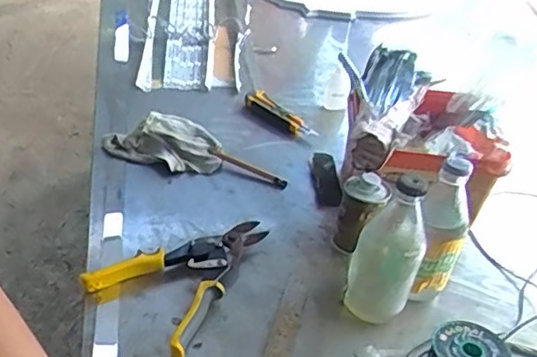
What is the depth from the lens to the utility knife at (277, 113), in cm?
99.2
